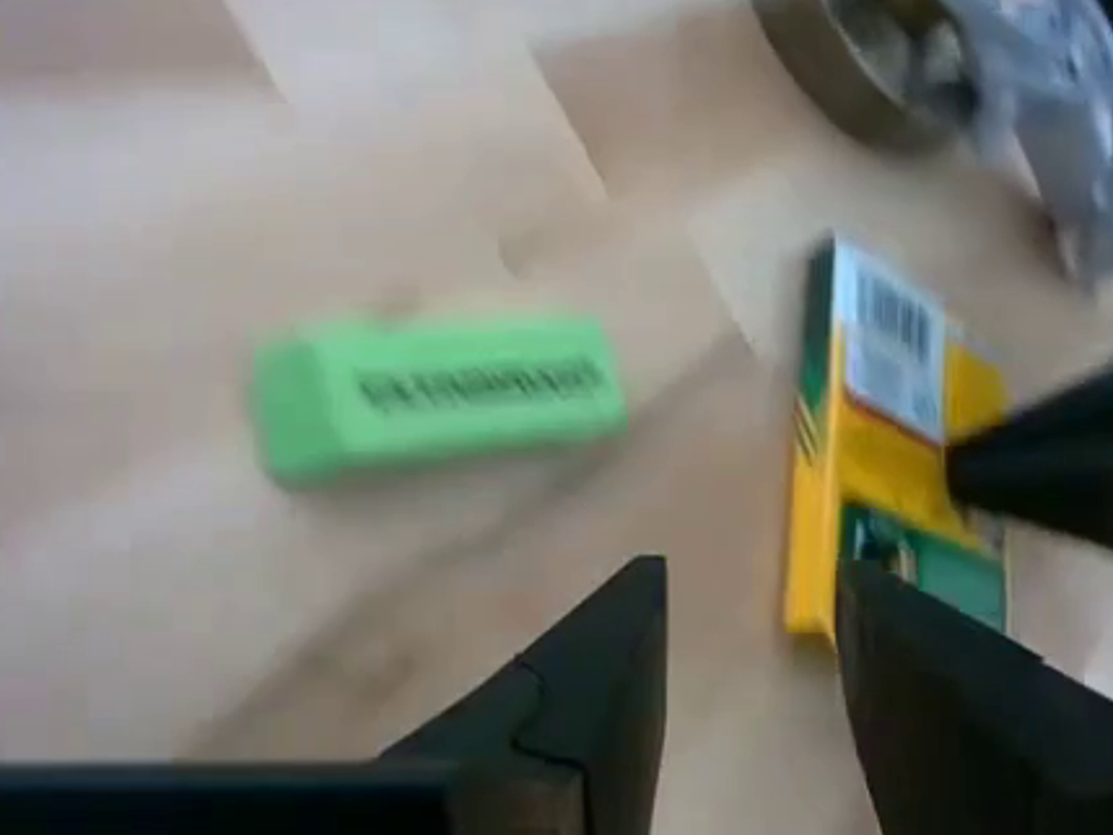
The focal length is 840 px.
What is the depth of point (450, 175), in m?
0.153
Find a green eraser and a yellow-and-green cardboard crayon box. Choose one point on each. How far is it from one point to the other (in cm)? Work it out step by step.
Green eraser: at (372, 392), depth ≈ 12.3 cm
Yellow-and-green cardboard crayon box: at (896, 387), depth ≈ 20.3 cm
Offset across the image ≈ 9.8 cm
Depth offset = 20.3 - 12.3 = 8.0 cm
Total distance = √(offset across the image² + depth offset²) = √(9.8² + 8.0²) = 12.7 cm
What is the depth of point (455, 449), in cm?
13.2
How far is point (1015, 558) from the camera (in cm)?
24.1
